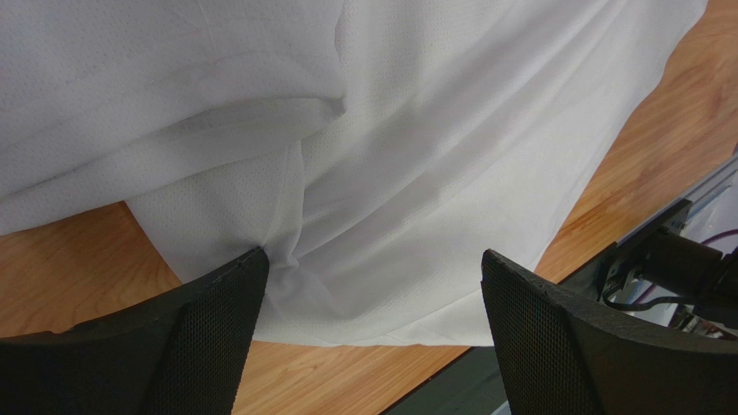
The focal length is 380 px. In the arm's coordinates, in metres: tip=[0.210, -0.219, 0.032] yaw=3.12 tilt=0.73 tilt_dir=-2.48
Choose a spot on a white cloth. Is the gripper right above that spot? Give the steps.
White cloth: pixel (372, 136)
Spot straight below the gripper: (341, 234)
Error right in the image ~ 0.017 m
Error up in the image ~ 0.042 m
Image right, in the arm's axes = (cos(yaw), sin(yaw)) = (cos(3.12), sin(3.12)) = (-1.000, 0.022)
Image up, in the arm's axes = (-sin(yaw), cos(yaw)) = (-0.022, -1.000)
Move = error right * image right + error up * image up = 0.017 * (-1.000, 0.022) + 0.042 * (-0.022, -1.000) = (-0.018, -0.042) m
Target = tip + move = (0.210, -0.219) + (-0.018, -0.042) = (0.192, -0.261) m
Length of the move = sqrt((-0.018)**2 + (-0.042)**2) = 0.046 m
Lined up (within 0.02 m)? 0.046 >= 0.02, so no
